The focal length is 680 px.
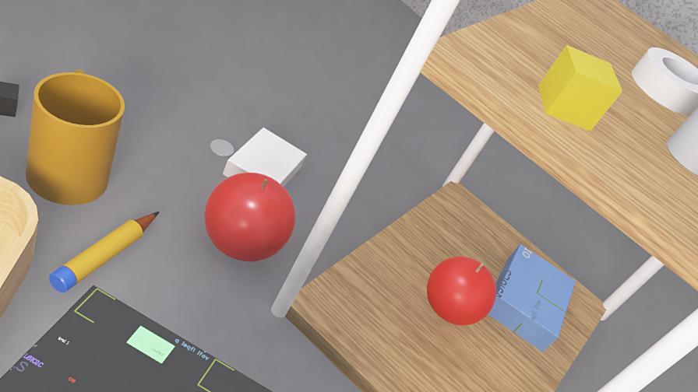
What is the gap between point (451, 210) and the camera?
2.504 ft

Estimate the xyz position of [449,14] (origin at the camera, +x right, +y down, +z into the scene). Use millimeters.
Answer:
(58, -105, 395)

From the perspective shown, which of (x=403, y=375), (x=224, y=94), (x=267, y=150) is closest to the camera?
(x=403, y=375)

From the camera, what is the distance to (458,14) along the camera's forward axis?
107.9cm

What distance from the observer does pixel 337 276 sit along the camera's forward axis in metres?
0.627

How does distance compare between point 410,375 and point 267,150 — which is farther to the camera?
point 267,150

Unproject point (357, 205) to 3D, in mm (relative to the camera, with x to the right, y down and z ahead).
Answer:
(10, 10, 733)

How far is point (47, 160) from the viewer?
554 mm

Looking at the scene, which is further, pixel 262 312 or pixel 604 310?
pixel 604 310

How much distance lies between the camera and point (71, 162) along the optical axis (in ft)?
1.817

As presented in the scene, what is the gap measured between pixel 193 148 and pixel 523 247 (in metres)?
0.359

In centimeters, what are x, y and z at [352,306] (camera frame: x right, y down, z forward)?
(0.3, 9.9, 60.8)

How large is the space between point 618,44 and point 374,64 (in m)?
0.453

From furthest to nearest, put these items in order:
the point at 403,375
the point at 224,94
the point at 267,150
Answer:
1. the point at 224,94
2. the point at 267,150
3. the point at 403,375

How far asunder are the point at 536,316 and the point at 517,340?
0.098ft

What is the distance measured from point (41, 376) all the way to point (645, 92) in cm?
43.5

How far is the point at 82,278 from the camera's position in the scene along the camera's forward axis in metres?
0.533

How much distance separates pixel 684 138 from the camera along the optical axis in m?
0.432

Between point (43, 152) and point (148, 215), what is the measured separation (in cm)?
10.0

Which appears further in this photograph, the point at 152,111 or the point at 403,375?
the point at 152,111

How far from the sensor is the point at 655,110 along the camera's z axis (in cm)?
48.3

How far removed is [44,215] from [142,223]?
80mm

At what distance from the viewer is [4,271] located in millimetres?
469
